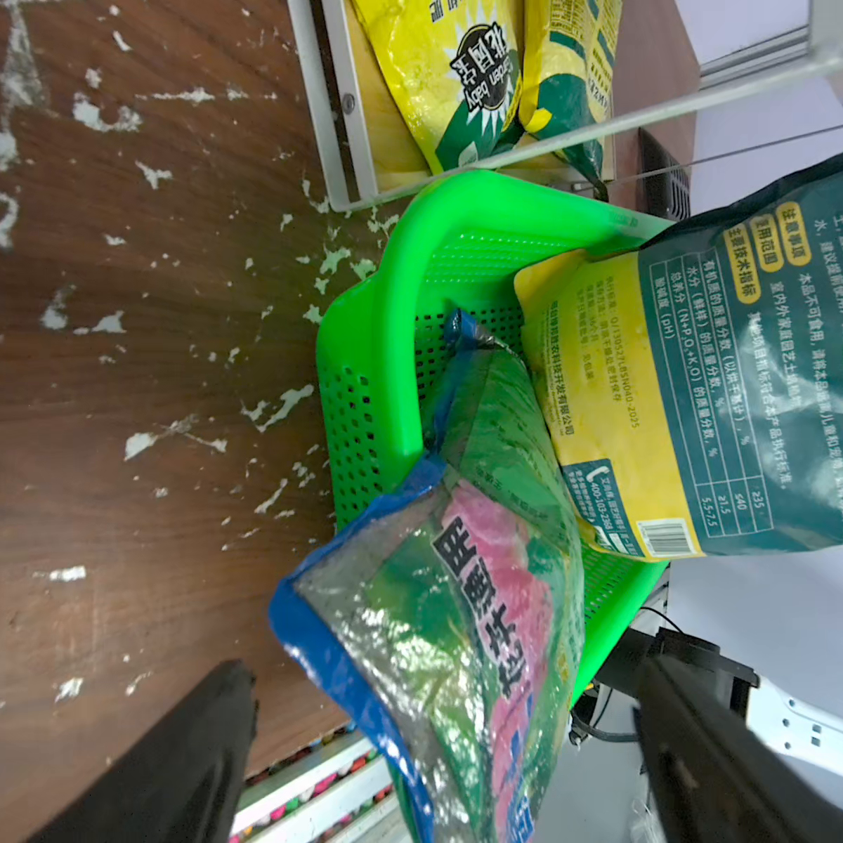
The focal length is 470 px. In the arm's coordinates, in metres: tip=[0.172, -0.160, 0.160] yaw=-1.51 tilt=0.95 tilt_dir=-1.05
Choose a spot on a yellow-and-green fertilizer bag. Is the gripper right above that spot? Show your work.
Yellow-and-green fertilizer bag: at (449, 54)
Spot straight below the gripper: (349, 636)
Error right in the picture ≈ 0.120 m
Error up in the picture ≈ 0.197 m
Picture right, in the arm's axes = (cos(yaw), sin(yaw)) = (cos(-1.51), sin(-1.51)) = (0.061, -0.998)
Picture up, in the arm's axes = (-sin(yaw), cos(yaw)) = (0.998, 0.061)
Move = error right * picture right + error up * picture up = 0.120 * (0.061, -0.998) + 0.197 * (0.998, 0.061) = (0.204, -0.108) m
Target = tip + move = (0.172, -0.160) + (0.204, -0.108) = (0.376, -0.268) m
Length of the move = sqrt(0.204^2 + (-0.108)^2) = 0.231 m
Lined up (within 0.02 m)? 0.231 >= 0.02, so no
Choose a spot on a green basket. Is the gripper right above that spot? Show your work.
Green basket: at (486, 223)
Spot straight below the gripper: (349, 636)
Error right in the picture ≈ 0.099 m
Error up in the picture ≈ 0.114 m
Picture right, in the arm's axes = (cos(yaw), sin(yaw)) = (cos(-1.51), sin(-1.51)) = (0.061, -0.998)
Picture up, in the arm's axes = (-sin(yaw), cos(yaw)) = (0.998, 0.061)
Move = error right * picture right + error up * picture up = 0.099 * (0.061, -0.998) + 0.114 * (0.998, 0.061) = (0.120, -0.092) m
Target = tip + move = (0.172, -0.160) + (0.120, -0.092) = (0.292, -0.252) m
Length of the move = sqrt(0.120^2 + (-0.092)^2) = 0.151 m
Lined up (within 0.02 m)? 0.151 >= 0.02, so no
